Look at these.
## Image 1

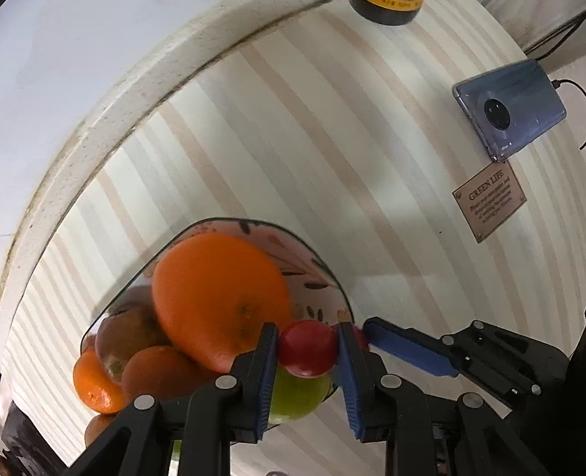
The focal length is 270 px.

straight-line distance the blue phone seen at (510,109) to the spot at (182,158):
288 millimeters.
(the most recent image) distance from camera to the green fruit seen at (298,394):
147 millimeters.
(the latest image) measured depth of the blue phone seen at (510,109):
169 millimeters.
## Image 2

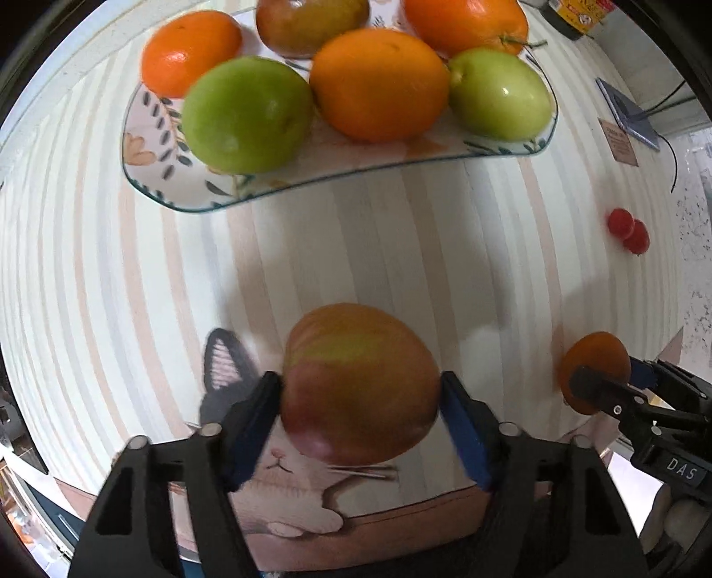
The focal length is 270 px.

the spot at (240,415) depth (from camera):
80 millimeters.
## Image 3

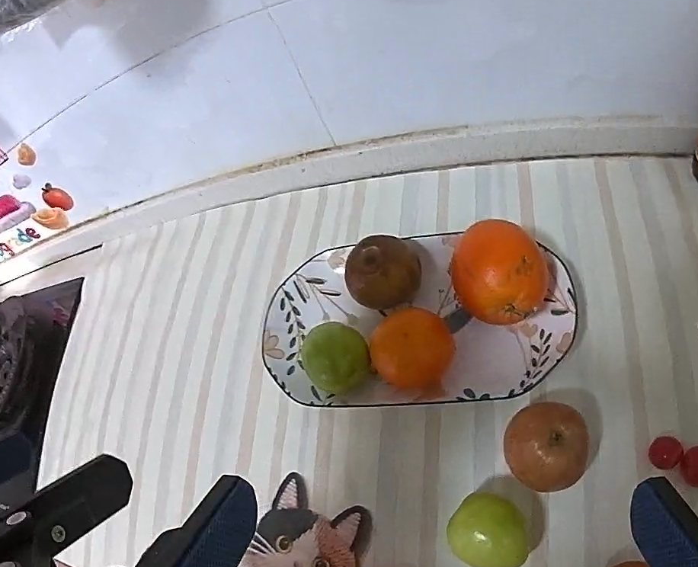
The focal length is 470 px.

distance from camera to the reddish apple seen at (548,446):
266 millimeters.
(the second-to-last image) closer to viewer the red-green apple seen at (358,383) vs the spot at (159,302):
The red-green apple seen at (358,383).
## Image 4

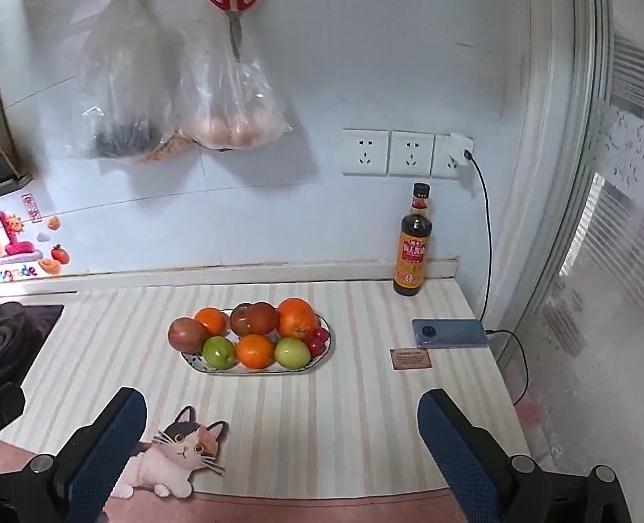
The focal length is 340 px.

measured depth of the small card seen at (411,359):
594 millimeters.
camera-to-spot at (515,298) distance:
648 millimeters.
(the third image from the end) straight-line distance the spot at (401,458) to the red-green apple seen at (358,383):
94 millimeters.
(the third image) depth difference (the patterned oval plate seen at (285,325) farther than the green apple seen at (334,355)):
80 millimeters.
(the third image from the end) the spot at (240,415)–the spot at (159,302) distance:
97 millimeters.
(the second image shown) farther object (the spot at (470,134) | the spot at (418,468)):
The spot at (418,468).
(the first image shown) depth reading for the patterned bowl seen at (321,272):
170 millimeters.
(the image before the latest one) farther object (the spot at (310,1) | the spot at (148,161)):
The spot at (148,161).
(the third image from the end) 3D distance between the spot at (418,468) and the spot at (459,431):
90 millimeters.
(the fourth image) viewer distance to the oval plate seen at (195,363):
550 millimeters.
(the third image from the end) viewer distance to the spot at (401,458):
147 millimeters.
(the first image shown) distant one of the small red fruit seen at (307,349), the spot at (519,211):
The spot at (519,211).
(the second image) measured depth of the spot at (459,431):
83 millimeters.
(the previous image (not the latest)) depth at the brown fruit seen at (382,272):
381 millimeters.
